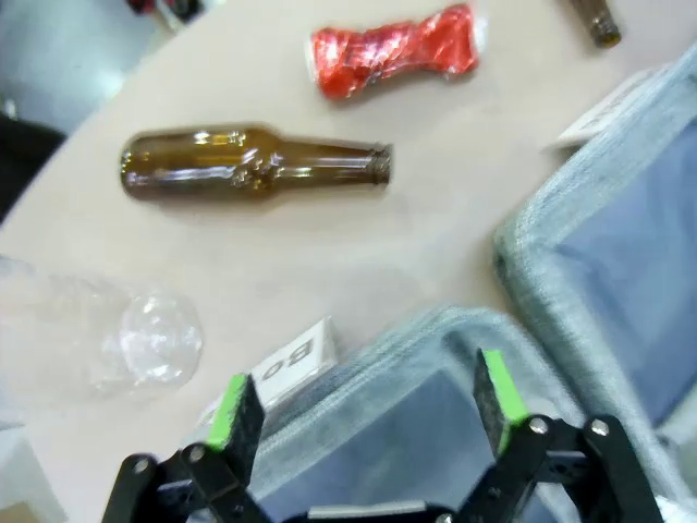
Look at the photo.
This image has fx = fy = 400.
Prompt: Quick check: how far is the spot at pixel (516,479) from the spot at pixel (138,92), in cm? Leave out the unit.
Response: 40.3

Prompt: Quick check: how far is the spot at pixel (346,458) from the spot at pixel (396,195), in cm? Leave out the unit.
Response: 18.3

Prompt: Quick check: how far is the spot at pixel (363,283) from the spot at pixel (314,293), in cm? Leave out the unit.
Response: 3.4

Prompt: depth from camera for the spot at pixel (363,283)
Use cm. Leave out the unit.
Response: 26.5

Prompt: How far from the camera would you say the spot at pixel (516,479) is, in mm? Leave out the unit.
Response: 75

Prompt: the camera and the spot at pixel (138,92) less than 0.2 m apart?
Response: no

